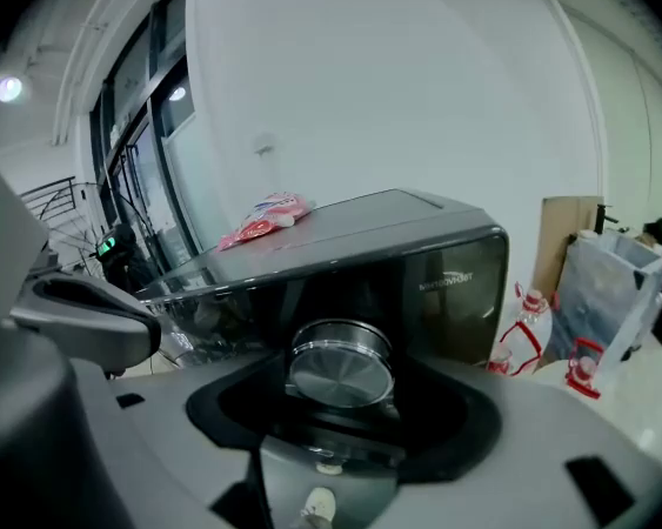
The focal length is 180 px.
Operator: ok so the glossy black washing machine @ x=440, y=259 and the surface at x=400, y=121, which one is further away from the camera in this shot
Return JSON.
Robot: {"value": "surface at x=400, y=121"}
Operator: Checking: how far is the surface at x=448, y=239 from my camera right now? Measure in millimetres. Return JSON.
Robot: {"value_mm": 72}
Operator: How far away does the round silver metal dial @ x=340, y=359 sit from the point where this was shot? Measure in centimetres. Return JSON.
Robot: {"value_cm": 8.3}
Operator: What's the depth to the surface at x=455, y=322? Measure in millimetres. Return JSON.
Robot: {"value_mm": 83}
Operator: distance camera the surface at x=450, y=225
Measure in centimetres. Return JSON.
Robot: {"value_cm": 8.3}
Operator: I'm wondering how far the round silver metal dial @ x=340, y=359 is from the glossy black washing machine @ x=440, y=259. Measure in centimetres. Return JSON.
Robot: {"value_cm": 6.9}
